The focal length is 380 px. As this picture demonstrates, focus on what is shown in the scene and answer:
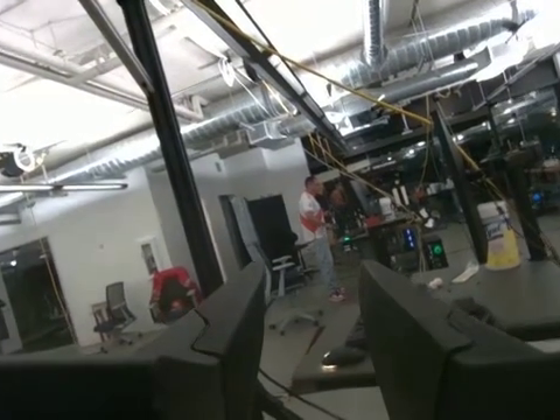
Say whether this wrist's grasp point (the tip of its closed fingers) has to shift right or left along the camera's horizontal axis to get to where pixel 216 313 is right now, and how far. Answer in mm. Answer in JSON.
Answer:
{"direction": "left", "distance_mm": 22}

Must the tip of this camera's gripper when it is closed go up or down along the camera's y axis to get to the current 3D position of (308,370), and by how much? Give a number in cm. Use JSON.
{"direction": "down", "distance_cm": 44.0}

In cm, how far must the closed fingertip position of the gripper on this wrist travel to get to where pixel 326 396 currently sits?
108.2

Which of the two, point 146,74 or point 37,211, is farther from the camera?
point 37,211

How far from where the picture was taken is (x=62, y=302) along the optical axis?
5209 mm

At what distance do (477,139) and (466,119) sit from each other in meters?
0.341

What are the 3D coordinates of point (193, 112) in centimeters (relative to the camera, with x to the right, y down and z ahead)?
(-107.0, -119.7, 465.0)

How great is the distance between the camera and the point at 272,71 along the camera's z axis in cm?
272.2

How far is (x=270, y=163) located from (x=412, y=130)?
2115 millimetres

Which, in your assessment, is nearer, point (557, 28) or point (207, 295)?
point (207, 295)

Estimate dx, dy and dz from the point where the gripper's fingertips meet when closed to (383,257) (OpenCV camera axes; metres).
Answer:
(1.021, 0.453, 3.669)

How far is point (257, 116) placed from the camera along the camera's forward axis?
194.01 inches

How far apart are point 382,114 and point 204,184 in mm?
2829

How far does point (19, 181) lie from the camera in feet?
15.099

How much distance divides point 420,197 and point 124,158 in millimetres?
3879

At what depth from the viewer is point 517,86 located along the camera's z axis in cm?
535.2

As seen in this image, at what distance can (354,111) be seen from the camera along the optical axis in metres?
5.586

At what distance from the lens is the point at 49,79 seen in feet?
9.872

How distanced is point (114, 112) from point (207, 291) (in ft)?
13.809

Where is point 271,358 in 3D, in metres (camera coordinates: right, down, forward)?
(-0.082, 1.388, 3.511)

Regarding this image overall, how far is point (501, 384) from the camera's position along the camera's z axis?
0.166 ft

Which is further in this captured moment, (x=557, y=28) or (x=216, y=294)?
(x=557, y=28)

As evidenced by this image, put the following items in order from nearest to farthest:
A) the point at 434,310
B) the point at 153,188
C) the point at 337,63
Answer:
the point at 434,310 → the point at 337,63 → the point at 153,188

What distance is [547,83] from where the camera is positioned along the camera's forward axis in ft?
17.081

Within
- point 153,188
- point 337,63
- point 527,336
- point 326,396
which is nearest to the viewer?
point 527,336

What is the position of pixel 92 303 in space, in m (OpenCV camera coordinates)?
(-2.658, 1.333, 5.319)

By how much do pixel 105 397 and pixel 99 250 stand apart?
596.5 centimetres
